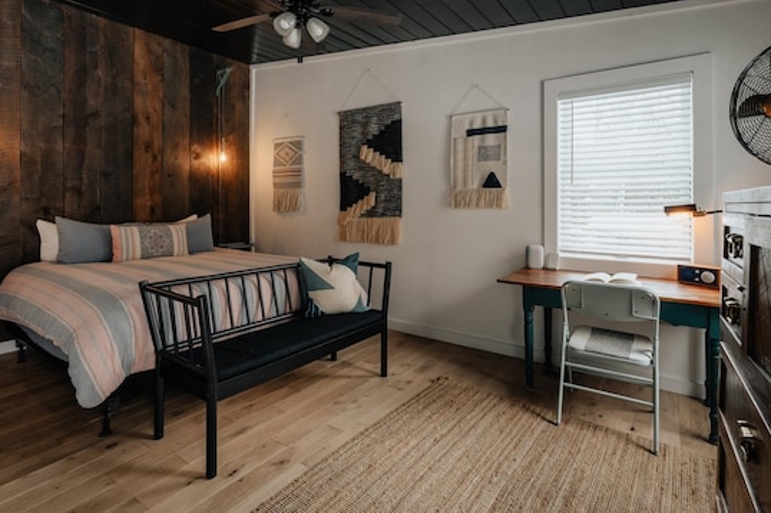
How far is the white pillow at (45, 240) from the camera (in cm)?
335.2
